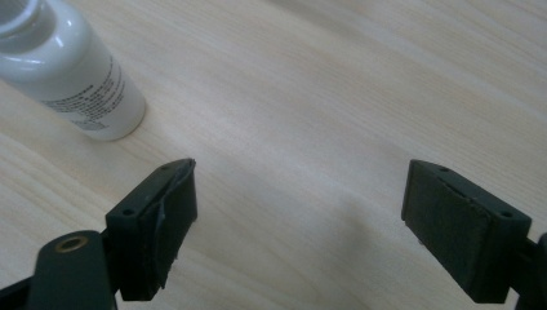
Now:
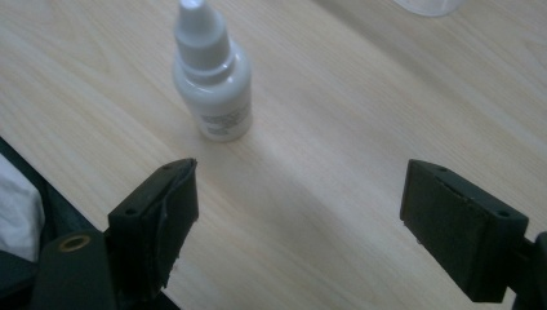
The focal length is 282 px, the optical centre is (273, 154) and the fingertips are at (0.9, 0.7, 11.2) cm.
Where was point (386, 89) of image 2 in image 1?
[301, 52]
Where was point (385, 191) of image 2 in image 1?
[314, 166]
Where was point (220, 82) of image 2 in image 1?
[42, 44]
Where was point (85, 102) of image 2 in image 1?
out of view
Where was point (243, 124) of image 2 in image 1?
[125, 113]
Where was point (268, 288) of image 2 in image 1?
out of view
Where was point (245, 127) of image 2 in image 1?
[136, 118]
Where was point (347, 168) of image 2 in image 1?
[266, 146]
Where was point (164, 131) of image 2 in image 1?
[39, 140]
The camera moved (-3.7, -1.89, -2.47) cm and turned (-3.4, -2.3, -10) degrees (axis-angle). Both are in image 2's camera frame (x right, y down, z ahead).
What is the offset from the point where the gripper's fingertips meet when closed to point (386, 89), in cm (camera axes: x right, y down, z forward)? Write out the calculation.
Same point in image 1: (301, 52)
Lens distortion: small
With the camera's turn undone = (301, 52) rotated by (3.4, 2.3, 10) degrees = (333, 40)
Shift in x = 333 - 386 = -53 px
Pixels from centre = 333 - 273 = 60 px
Depth = (focal length * move right - pixels from centre * move ahead) / shift = (282 * (-3.7) - 60 * (-2.47)) / (-53) = (-1043.4 - (-148.2)) / (-53) = -895.2 / (-53) = 16.9 cm
Right of the camera = (x - centre x) * depth / focal length = (386 - 273) * 16.9 / 282 = 6.8 cm
Down from the camera = (y - centre y) * depth / focal length = (89 - 154) * 16.9 / 282 = -3.9 cm
Offset = (right, down, depth) - fingertips = (6.8, -3.9, 16.9) - (0.9, 0.7, 11.2) = (5.9, -4.6, 5.7) cm
Between the fingers? no
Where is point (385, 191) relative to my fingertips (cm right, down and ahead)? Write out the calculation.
Same point in image 1: (314, 166)
Lens distortion: small
With the camera's turn undone = (314, 166) rotated by (3.4, 2.3, 10) degrees = (324, 157)
Shift in x = 324 - 385 = -61 px
Pixels from centre = 324 - 273 = 51 px
Depth = (focal length * move right - pixels from centre * move ahead) / shift = (282 * (-3.7) - 51 * (-2.47)) / (-61) = (-1043.4 - (-125.97)) / (-61) = -917.43 / (-61) = 15.0 cm
Right of the camera = (x - centre x) * depth / focal length = (385 - 273) * 15.0 / 282 = 6.0 cm
Down from the camera = (y - centre y) * depth / focal length = (191 - 154) * 15.0 / 282 = 2.0 cm
Offset = (right, down, depth) - fingertips = (6.0, 2.0, 15.0) - (0.9, 0.7, 11.2) = (5.1, 1.3, 3.8) cm
Between the fingers? no
